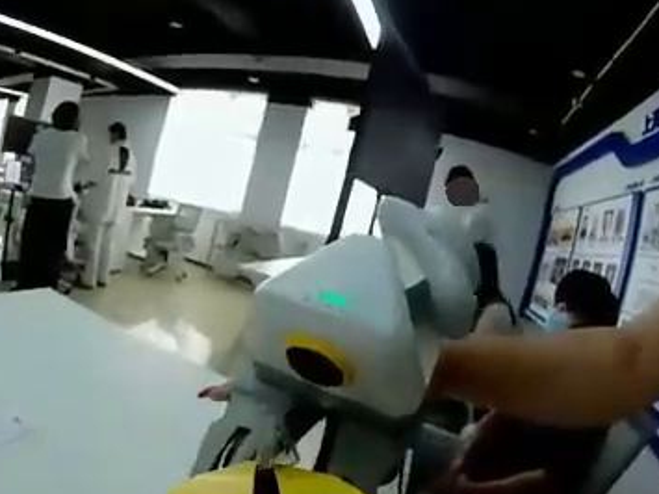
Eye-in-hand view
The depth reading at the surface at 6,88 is 478 cm.
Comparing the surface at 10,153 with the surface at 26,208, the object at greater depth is the surface at 10,153.
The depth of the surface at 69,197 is 231 cm.
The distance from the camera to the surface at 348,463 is 16 cm.
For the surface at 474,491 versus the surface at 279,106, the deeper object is the surface at 279,106.
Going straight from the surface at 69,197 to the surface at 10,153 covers 113 cm.
